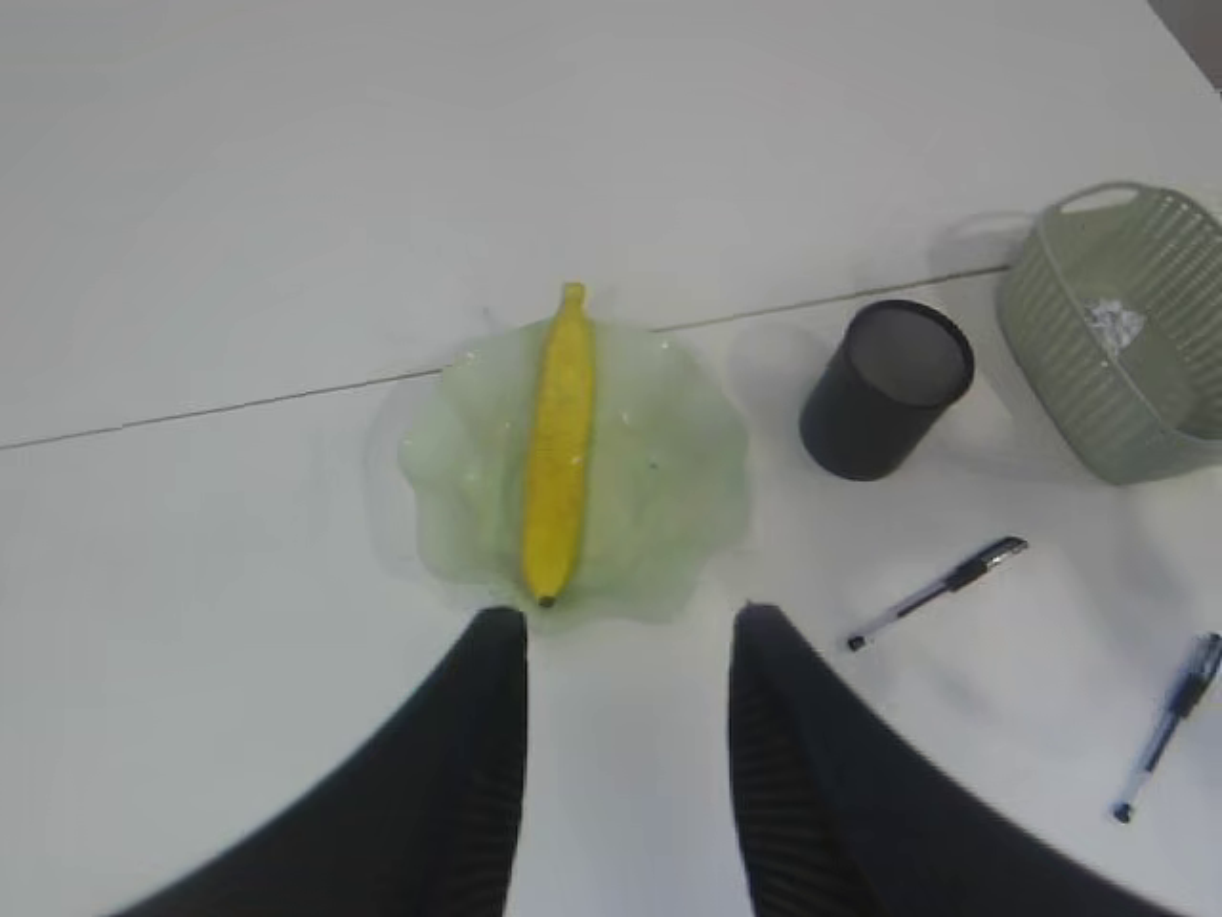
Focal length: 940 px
At which pixel can you see a plate, and how far away, in cm? [678, 449], 62.5 cm
Point to a pen holder, then give the depth in cm. [883, 392], 56.0 cm
